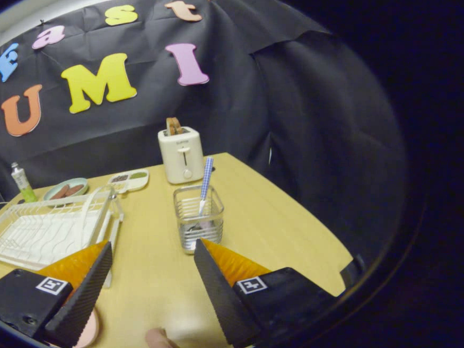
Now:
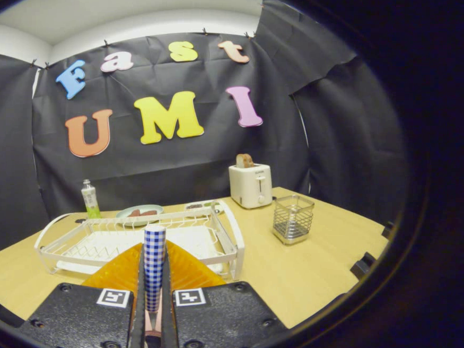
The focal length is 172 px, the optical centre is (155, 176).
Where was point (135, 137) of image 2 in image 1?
[64, 108]
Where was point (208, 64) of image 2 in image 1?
[148, 24]
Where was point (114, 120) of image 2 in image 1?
[44, 94]
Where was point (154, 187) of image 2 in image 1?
[86, 158]
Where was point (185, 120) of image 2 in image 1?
[115, 83]
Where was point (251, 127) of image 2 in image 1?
[194, 85]
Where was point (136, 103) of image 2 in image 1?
[63, 73]
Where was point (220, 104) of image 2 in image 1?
[157, 62]
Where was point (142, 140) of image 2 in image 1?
[71, 110]
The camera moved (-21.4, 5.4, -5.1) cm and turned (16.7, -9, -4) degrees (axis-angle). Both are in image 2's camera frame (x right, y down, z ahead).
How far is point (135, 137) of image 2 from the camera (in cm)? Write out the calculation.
Match in image 1: (64, 108)
Lens distortion: too large to triangulate
Depth ~ 91.3 cm
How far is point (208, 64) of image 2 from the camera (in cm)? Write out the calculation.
Match in image 1: (148, 24)
Lens distortion: too large to triangulate
Depth ~ 84.4 cm
